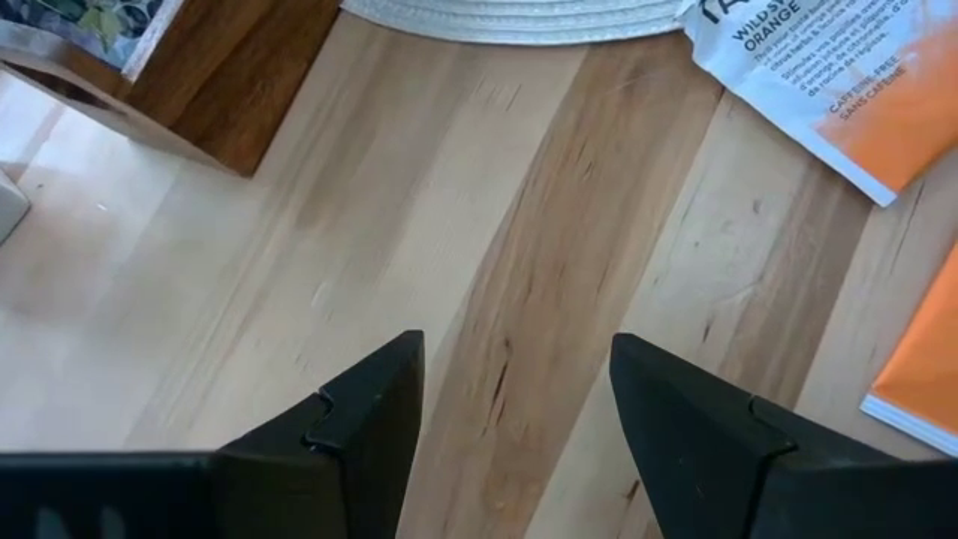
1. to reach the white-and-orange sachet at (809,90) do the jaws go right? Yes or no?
Yes
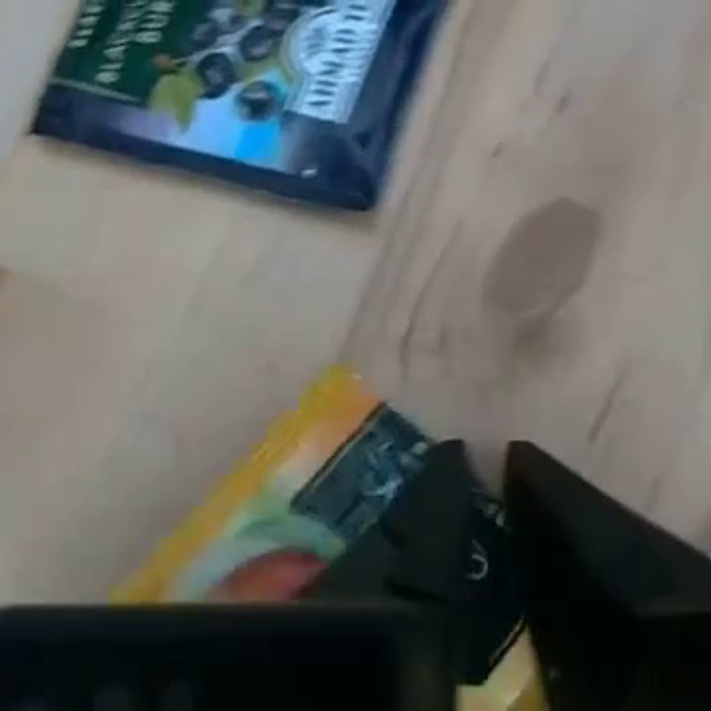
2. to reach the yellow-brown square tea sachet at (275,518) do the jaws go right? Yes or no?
No
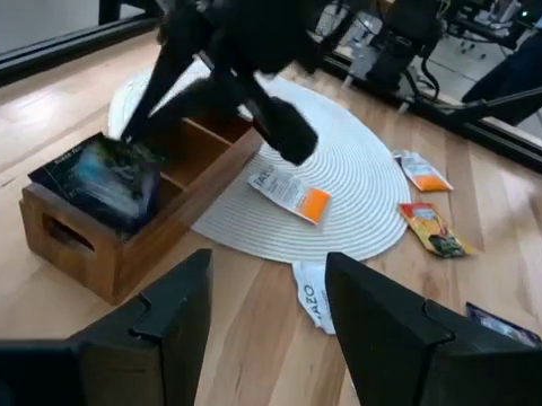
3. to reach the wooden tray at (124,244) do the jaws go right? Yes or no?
No
